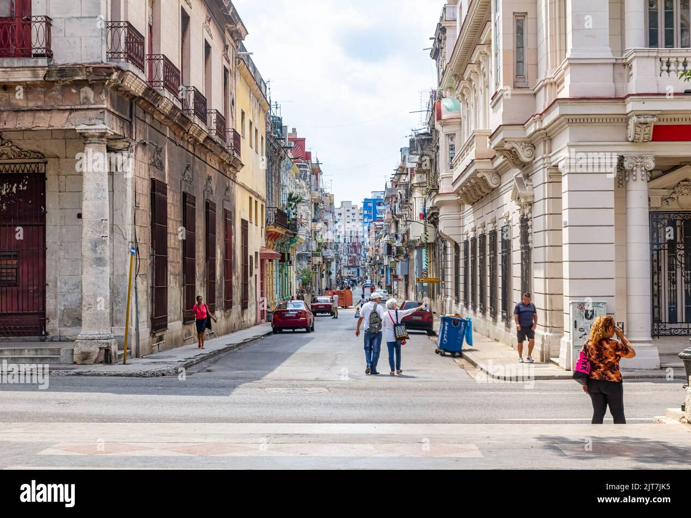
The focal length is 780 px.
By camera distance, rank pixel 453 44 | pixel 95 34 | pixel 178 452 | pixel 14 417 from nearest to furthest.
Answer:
pixel 178 452, pixel 14 417, pixel 95 34, pixel 453 44

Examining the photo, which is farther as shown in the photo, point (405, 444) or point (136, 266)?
point (136, 266)

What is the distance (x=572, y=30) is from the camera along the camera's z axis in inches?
680

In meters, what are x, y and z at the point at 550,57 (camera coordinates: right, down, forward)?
(4.99, -4.89, 18.92)

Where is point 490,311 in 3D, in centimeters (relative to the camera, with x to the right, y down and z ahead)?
(526, 192, 2833)

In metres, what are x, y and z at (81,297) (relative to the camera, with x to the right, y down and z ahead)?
(-6.24, 0.90, 18.42)

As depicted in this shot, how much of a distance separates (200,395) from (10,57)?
8938 millimetres

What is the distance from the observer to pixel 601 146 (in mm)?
17424

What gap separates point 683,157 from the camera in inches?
713

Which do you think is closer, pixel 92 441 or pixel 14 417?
pixel 92 441

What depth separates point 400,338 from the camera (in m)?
16.9

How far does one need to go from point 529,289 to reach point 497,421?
427 inches

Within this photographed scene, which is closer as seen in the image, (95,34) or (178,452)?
(178,452)

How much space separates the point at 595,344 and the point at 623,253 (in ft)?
32.2

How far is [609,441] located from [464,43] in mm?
24076

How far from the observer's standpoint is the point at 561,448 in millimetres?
7653

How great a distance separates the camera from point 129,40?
1794 cm

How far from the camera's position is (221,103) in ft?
102

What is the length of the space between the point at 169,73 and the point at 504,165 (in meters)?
10.6

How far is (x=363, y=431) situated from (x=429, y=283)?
1897 inches

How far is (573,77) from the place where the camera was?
683 inches

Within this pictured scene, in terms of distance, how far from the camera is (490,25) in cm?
2531

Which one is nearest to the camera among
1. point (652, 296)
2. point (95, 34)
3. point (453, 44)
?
point (95, 34)
